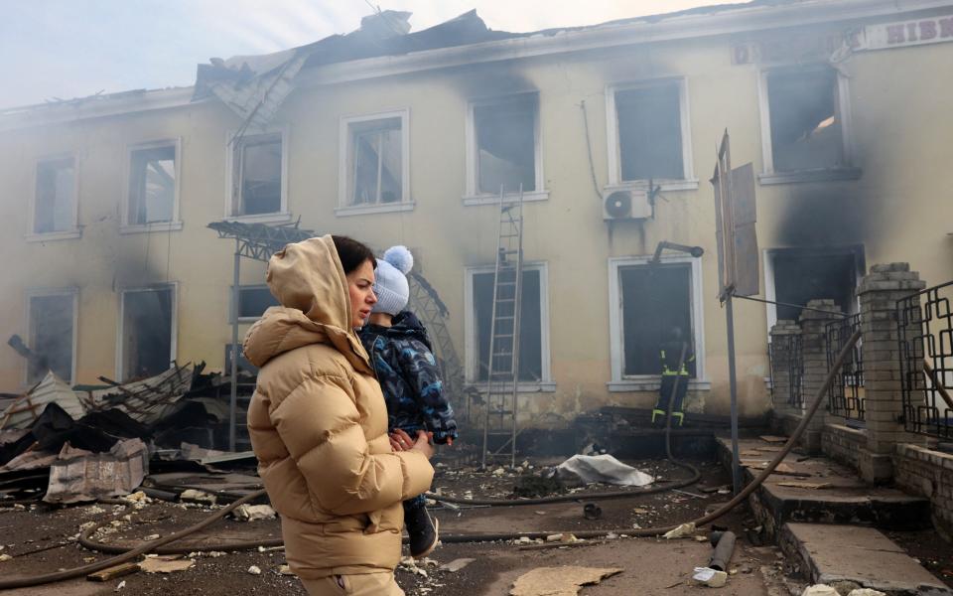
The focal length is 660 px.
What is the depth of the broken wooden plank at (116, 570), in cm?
472.3
